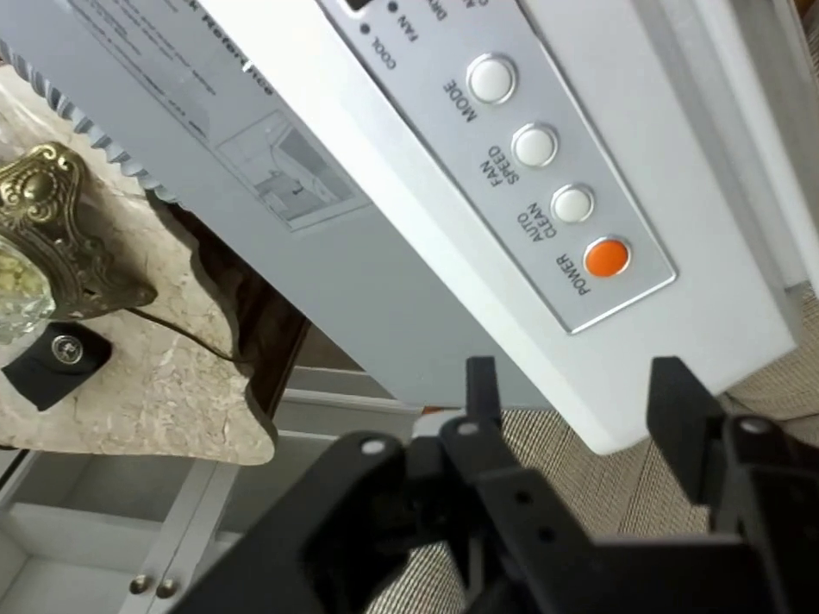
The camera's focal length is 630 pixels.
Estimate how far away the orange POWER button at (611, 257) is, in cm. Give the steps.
True span ≈ 1.6 cm
Edge pixels: (584, 257), (629, 257)
Span in pixels = 629 - 584 = 45 px
Distance from the camera = focal length × true span / span in pixels = 630 × 1.6 / 45 = 22.4 cm
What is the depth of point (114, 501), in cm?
143.2
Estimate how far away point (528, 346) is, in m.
0.25
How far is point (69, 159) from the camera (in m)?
0.53
